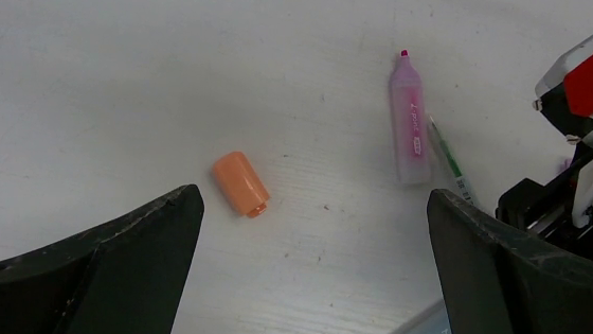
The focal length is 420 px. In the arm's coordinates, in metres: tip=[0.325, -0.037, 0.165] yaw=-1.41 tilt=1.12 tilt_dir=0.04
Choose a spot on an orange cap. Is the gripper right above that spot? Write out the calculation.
Orange cap: pixel (245, 191)
Spot straight below the gripper: (269, 219)
Offset right in the picture ≈ -0.018 m
Offset up in the picture ≈ 0.016 m
Picture right, in the arm's axes = (cos(yaw), sin(yaw)) = (cos(-1.41), sin(-1.41)) = (0.160, -0.987)
Picture up, in the arm's axes = (-sin(yaw), cos(yaw)) = (0.987, 0.160)
Move = offset right × picture right + offset up × picture up = -0.018 × (0.160, -0.987) + 0.016 × (0.987, 0.160) = (0.013, 0.020) m
New position = tip + move = (0.325, -0.037) + (0.013, 0.020) = (0.338, -0.017) m
Distance to move = √(0.013² + 0.020²) = 0.024 m
Lined up (within 0.02 m)? 0.024 ≥ 0.02, so no
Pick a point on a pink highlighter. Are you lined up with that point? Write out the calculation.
Pink highlighter: pixel (412, 151)
Spot straight below the gripper: (269, 219)
Offset right in the picture ≈ 0.102 m
Offset up in the picture ≈ 0.050 m
Picture right, in the arm's axes = (cos(yaw), sin(yaw)) = (cos(-1.41), sin(-1.41)) = (0.160, -0.987)
Picture up, in the arm's axes = (-sin(yaw), cos(yaw)) = (0.987, 0.160)
Move = offset right × picture right + offset up × picture up = 0.102 × (0.160, -0.987) + 0.050 × (0.987, 0.160) = (0.066, -0.093) m
New position = tip + move = (0.325, -0.037) + (0.066, -0.093) = (0.391, -0.130) m
Distance to move = √(0.066² + (-0.093)²) = 0.114 m
Lined up (within 0.02 m)? 0.114 ≥ 0.02, so no
